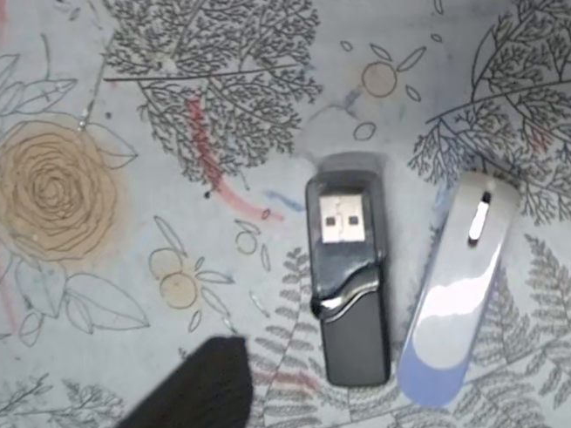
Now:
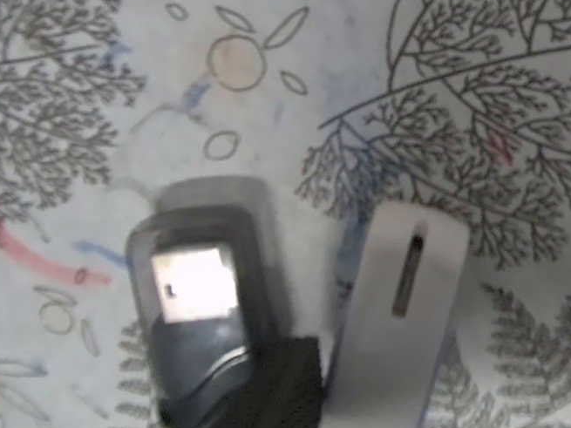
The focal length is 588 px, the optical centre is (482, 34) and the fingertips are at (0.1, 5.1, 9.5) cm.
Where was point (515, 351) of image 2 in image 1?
[545, 285]
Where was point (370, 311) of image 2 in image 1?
[453, 242]
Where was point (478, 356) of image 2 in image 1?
[520, 287]
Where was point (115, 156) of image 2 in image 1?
[298, 135]
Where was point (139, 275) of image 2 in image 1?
[309, 211]
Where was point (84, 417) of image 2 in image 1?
[254, 316]
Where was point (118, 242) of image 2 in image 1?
[294, 191]
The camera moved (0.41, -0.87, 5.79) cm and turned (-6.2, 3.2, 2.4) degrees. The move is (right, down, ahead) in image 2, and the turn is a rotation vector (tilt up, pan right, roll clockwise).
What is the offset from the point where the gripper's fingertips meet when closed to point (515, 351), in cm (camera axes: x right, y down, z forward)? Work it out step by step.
Match in image 1: (545, 285)
Lens distortion: small
Without the rotation = (545, 285) rotated by (6.2, -3.2, -2.4) degrees = (519, 210)
Disparity in y = 210 − 351 = -141 px
Pixels from centre = 210 − 34 = 176 px
Depth = (focal length × move down − pixels from centre × move ahead) ÷ disparity = (588 × (-0.87) − 176 × 5.79) ÷ (-141) = (-511.56 − 1019.04) ÷ (-141) = -1530.6 ÷ (-141) = 10.9 cm
Right of the camera ≈ 0.6 cm
Down from the camera ≈ 5.5 cm
From the fingertips = (right, down, depth) − fingertips = (0.6, 5.5, 10.9) − (0.1, 5.1, 9.5) = (0.5, 0.4, 1.4) cm
Between the fingers? maybe
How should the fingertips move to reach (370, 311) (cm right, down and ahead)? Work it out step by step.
Match in image 1: (453, 242)
Lens distortion: small
Without the rotation = (453, 242) rotated by (6.2, -3.2, -2.4) degrees = (429, 175)
Disparity in y = 175 − 311 = -136 px
Pixels from centre = 175 − 34 = 141 px
Depth = (focal length × move down − pixels from centre × move ahead) ÷ disparity = (588 × (-0.87) − 141 × 5.79) ÷ (-136) = (-511.56 − 816.39) ÷ (-136) = -1327.95 ÷ (-136) = 9.8 cm
Right of the camera ≈ -1.9 cm
Down from the camera ≈ 4.3 cm
From the fingertips = (right, down, depth) − fingertips = (-1.9, 4.3, 9.8) − (0.1, 5.1, 9.5) = (-2.0, -0.8, 0.3) cm
Between the fingers? maybe
